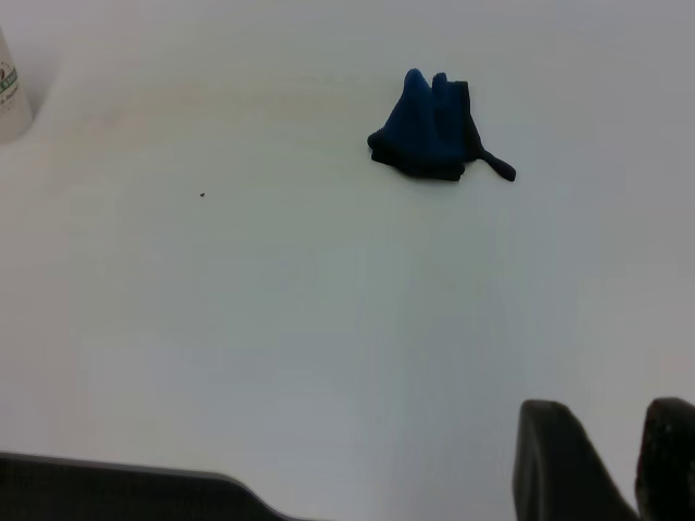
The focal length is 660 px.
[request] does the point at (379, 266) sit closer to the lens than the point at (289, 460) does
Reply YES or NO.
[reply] NO
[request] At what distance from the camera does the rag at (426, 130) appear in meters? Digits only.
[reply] 0.618
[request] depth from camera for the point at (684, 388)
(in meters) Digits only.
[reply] 0.495
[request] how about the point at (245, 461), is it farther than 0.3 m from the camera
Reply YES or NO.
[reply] YES
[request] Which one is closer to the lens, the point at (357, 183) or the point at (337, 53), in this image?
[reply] point at (357, 183)
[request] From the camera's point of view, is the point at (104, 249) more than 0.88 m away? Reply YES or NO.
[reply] NO
